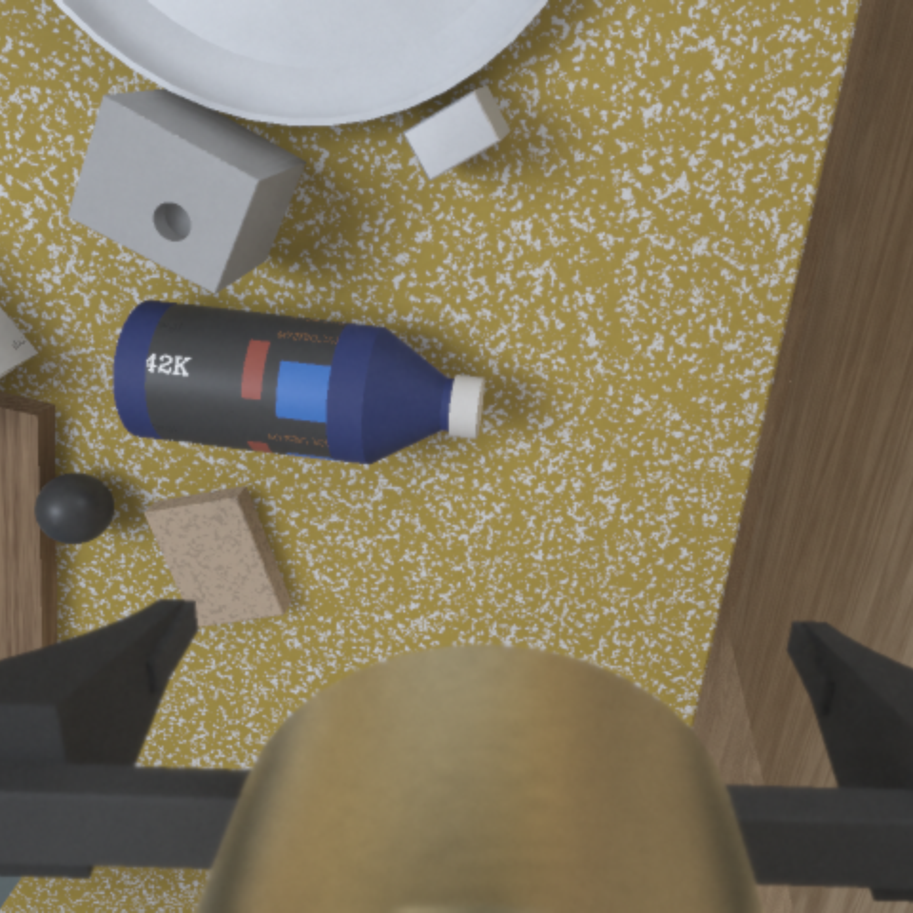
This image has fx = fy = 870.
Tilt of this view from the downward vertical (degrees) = 27
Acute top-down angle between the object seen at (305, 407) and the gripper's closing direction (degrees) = 3
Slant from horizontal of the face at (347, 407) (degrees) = 11
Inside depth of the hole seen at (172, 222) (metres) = 0.011
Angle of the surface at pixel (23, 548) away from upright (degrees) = 90
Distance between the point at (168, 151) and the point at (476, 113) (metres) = 0.126
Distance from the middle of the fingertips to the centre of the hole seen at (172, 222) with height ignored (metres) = 0.162
